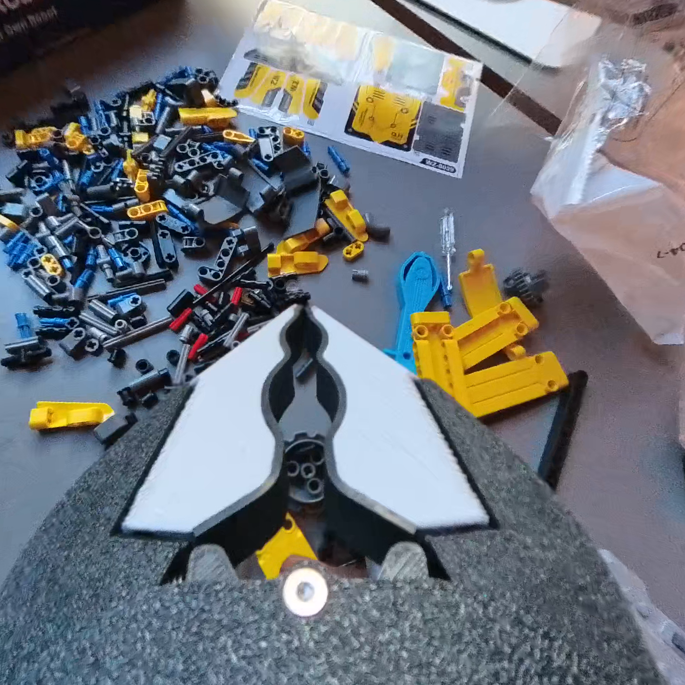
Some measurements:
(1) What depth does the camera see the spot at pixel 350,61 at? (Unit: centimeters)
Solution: approx. 31.2 cm
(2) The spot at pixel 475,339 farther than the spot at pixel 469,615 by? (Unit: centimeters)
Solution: approx. 19.0 cm
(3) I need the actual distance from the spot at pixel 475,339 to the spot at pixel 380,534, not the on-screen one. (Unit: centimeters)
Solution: approx. 19.1 cm
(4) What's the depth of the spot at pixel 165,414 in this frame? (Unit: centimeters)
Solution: approx. 8.3 cm
